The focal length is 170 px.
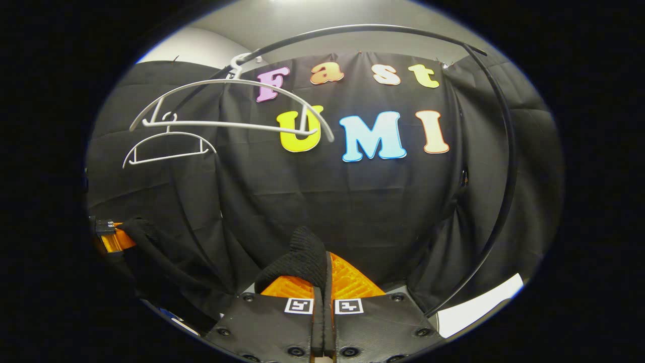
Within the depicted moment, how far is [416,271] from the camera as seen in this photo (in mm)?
852

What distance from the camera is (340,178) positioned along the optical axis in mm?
856

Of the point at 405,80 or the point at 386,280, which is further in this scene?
the point at 386,280

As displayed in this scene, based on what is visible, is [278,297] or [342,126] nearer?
[278,297]

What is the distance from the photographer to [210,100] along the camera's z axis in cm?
82.0

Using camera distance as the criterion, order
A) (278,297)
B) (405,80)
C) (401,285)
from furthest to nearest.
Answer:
(401,285) → (405,80) → (278,297)

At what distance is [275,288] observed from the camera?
79 mm

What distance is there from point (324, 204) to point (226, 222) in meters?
0.77

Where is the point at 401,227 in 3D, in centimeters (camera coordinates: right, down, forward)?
(45.1, 27.9, 83.0)

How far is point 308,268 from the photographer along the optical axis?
0.325 ft

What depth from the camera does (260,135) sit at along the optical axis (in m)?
0.91

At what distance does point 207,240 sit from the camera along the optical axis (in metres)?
0.81

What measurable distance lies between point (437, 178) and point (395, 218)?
35.4 centimetres

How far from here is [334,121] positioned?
32.71 inches

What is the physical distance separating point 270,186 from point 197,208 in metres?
0.53

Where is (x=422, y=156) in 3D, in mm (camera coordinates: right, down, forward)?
(538, -177, 747)

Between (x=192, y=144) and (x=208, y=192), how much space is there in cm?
38.9

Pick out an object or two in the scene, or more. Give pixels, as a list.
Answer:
- curved black rail (383, 27)
